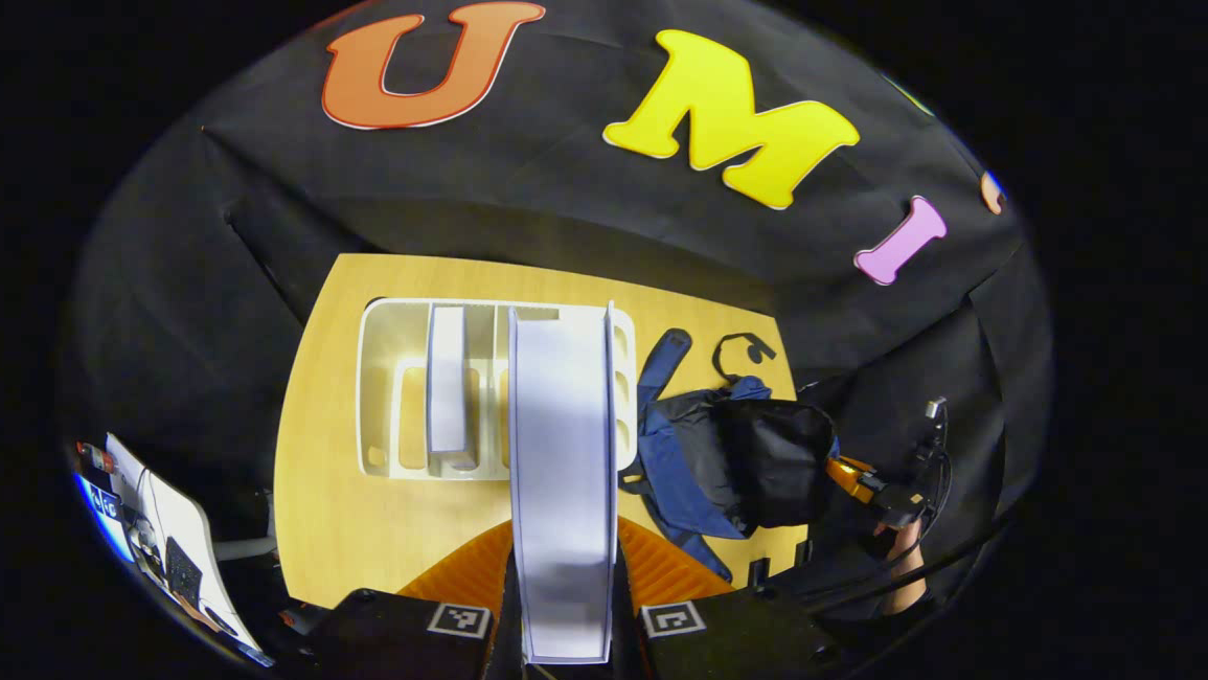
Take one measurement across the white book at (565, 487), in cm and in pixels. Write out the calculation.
True size: about 3.6 cm
Edge pixels: (510, 489), (614, 487)
Size in pixels = sqrt((614 - 510)^2 + (489 - 487)^2) = 104 px
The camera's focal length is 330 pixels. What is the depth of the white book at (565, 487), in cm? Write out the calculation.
Distance from the camera = focal length * true size / size in pixels = 330 * 3.6 / 104 = 11.4 cm
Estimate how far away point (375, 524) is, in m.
0.373
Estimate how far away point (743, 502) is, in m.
0.513
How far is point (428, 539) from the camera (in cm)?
39.1
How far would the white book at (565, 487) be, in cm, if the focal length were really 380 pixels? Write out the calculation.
Distance from the camera = focal length * true size / size in pixels = 380 * 3.6 / 104 = 13.2 cm
